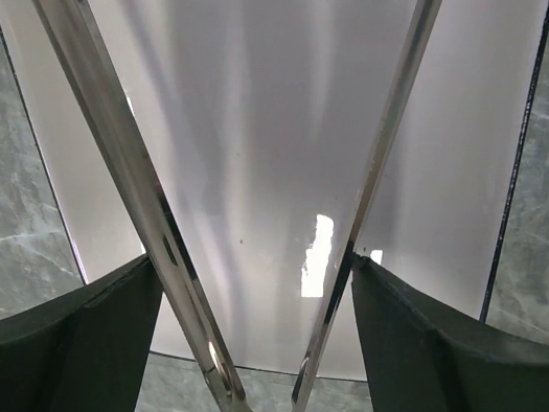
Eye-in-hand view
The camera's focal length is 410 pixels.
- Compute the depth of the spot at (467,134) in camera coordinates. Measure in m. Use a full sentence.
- The spot at (467,134) has a depth from the camera of 0.123 metres.
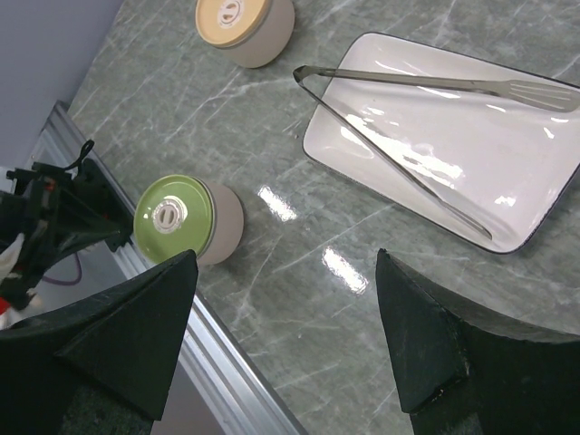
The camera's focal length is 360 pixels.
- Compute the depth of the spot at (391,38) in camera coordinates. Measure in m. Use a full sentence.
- The spot at (391,38) has a depth from the camera of 0.376 metres.
